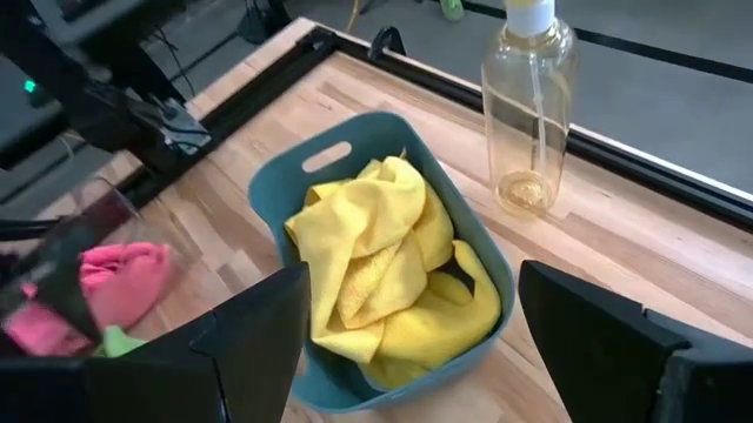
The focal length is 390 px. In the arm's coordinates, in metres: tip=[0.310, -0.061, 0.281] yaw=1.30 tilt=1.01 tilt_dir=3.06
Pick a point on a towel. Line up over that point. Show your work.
Towel: at (398, 315)
Going straight down, the gripper lands at: (493, 418)
Gap right in the picture ≈ -0.067 m
Gap up in the picture ≈ 0.077 m
Picture right, in the arm's axes = (cos(yaw), sin(yaw)) = (cos(1.30), sin(1.30)) = (0.267, 0.964)
Picture up, in the arm's axes = (-sin(yaw), cos(yaw)) = (-0.964, 0.267)
Move = gap right × picture right + gap up × picture up = -0.067 × (0.267, 0.964) + 0.077 × (-0.964, 0.267) = (-0.092, -0.044) m
Target = tip + move = (0.310, -0.061) + (-0.092, -0.044) = (0.218, -0.105) m
Distance to move = √((-0.092)² + (-0.044)²) = 0.102 m
Lined up already (within 0.02 m)? 0.102 ≥ 0.02, so no
